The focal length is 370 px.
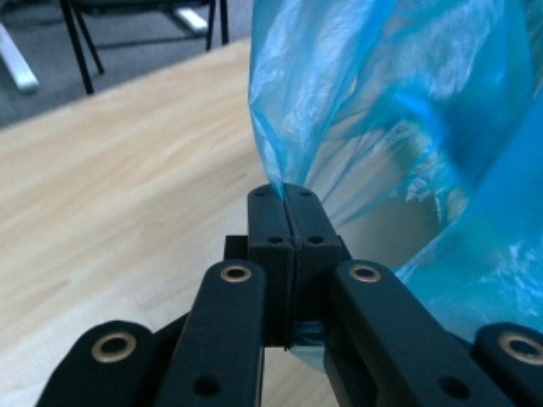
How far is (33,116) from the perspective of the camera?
1217mm

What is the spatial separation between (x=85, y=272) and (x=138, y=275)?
4.1 centimetres

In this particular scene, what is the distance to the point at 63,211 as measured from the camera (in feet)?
0.998

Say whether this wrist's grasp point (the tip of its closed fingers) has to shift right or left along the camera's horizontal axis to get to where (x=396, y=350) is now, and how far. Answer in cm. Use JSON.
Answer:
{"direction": "right", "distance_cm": 1.7}

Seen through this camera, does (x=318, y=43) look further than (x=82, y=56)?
No

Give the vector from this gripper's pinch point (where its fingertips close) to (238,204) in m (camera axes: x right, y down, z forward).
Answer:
(-0.031, -0.007, 0.214)

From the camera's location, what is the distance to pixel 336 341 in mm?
78

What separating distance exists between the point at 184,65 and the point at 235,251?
0.412 m

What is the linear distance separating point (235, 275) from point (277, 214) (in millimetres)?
26

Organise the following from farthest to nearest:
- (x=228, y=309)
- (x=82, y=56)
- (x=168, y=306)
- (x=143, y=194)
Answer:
1. (x=82, y=56)
2. (x=143, y=194)
3. (x=168, y=306)
4. (x=228, y=309)

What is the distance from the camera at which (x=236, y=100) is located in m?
0.414

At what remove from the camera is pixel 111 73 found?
54.52 inches

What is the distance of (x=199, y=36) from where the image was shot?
1.538 metres

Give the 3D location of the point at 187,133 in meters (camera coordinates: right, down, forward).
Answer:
(-0.087, -0.073, 0.376)

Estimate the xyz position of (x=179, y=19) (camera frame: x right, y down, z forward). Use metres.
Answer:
(-0.417, -0.828, 1.624)

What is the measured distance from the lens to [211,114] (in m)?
0.397

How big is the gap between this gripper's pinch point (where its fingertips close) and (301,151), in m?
0.049

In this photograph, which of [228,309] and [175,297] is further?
[175,297]

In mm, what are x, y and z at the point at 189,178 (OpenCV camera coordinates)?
(-77, -23, 340)

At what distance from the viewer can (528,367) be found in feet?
0.187

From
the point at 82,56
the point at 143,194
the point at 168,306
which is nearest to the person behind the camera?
the point at 168,306

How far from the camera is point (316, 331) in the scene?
0.086m

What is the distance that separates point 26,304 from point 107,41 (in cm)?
152.0

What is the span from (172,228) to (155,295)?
2.39 inches

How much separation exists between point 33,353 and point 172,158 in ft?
0.648

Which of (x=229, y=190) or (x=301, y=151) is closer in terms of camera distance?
(x=301, y=151)

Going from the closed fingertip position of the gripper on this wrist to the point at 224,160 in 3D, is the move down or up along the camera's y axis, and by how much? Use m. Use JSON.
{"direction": "up", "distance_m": 0.050}
